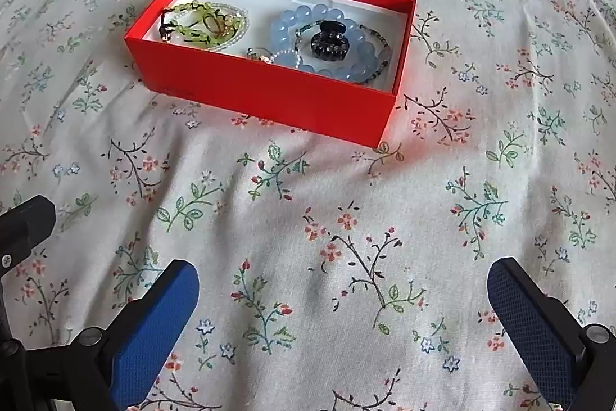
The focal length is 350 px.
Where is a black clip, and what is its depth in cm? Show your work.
Position in the image: (329, 41)
Edges: (310, 41), (348, 41)
Size in pixels = 348 - 310 = 38 px
Real size: about 2.4 cm
Distance from the camera = focal length * real size / size in pixels = 350 * 2.4 / 38 = 22.1 cm
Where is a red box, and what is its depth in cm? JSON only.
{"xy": [265, 88], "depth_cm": 19.7}
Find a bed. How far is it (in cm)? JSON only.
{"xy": [399, 217], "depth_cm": 20.0}
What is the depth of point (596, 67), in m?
0.283
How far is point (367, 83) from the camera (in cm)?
20.7
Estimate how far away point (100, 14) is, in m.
0.255
